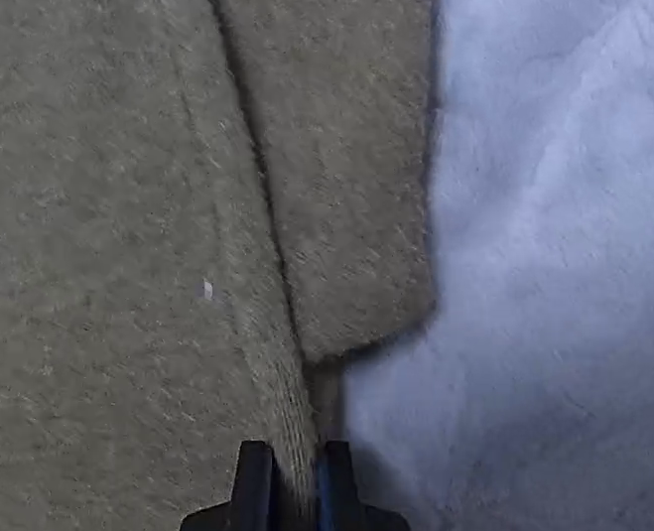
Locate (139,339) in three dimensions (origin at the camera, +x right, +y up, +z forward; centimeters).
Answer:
(-3.8, -1.5, 12.0)

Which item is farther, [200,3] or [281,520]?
[200,3]

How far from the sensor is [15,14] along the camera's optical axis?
0.142m

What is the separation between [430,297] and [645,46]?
77 millimetres

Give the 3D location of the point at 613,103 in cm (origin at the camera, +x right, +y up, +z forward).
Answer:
(6.2, 3.6, 11.9)

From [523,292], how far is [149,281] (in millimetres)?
75

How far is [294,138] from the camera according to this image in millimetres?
123

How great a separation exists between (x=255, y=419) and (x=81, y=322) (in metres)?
0.044

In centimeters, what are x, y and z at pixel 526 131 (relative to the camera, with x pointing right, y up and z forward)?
(4.1, 2.8, 12.0)

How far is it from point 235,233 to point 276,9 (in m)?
0.053

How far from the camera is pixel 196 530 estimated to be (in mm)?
88

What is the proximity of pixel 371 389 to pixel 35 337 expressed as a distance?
0.246ft

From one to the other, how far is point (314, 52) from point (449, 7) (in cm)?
3.1

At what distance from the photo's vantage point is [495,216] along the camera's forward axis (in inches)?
4.62

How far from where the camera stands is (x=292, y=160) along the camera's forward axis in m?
0.122

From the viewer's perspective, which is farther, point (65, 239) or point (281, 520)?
point (65, 239)

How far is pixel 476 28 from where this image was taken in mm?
123

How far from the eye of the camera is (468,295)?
0.378 ft

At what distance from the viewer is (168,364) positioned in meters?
0.118

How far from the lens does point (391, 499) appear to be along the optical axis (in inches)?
4.36
